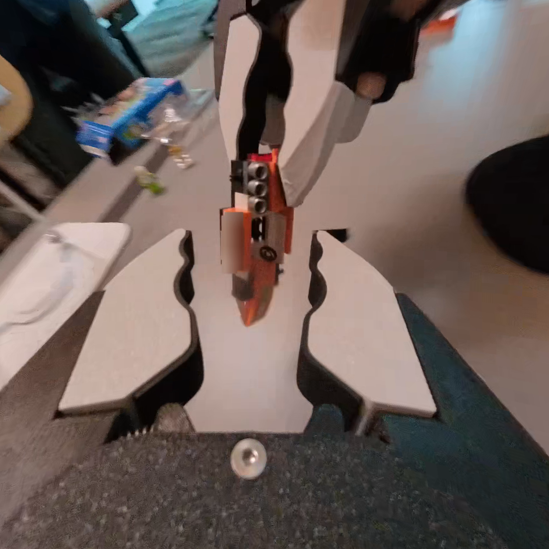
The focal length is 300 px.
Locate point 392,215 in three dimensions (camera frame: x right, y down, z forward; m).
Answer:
(0.107, -0.056, 0.279)

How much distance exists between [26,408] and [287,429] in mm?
182

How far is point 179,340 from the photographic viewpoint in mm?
74

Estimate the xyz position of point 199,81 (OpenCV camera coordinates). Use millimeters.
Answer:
(-164, -415, 594)

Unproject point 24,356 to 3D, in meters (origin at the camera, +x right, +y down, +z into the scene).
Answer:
(-0.269, 0.087, 0.304)

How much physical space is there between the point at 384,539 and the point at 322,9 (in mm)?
160

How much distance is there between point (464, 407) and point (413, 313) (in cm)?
2.7

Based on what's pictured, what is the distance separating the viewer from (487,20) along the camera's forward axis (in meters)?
0.397

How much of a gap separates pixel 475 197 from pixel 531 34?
0.282 meters

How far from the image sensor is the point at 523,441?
0.205 ft

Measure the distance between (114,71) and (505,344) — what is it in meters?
1.592

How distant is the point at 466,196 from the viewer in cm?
26.2

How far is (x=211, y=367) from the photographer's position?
0.248 meters

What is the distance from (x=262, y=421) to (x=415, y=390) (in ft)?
0.568

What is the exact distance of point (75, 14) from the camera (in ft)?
3.240

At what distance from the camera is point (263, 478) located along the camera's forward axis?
49 mm

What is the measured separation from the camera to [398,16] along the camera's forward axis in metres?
0.149

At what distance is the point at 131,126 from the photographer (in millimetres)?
479
